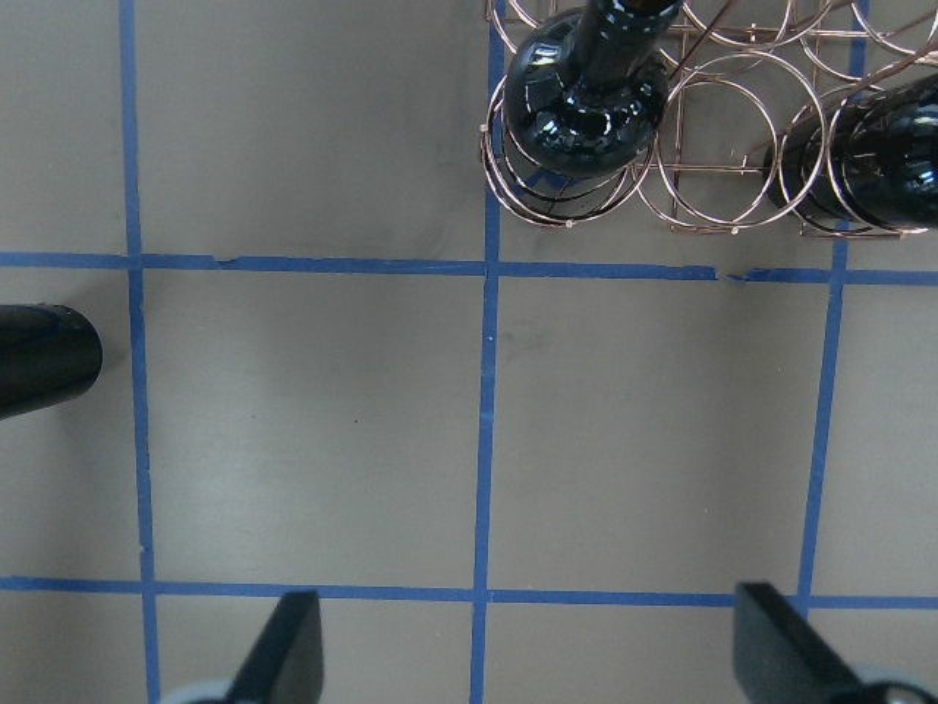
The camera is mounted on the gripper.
the blue tape lines seen at (484, 440) offset from gripper (L/R): left by 5 millimeters
the blue tape lines seen at (484, 440) camera distance: 480 millimeters
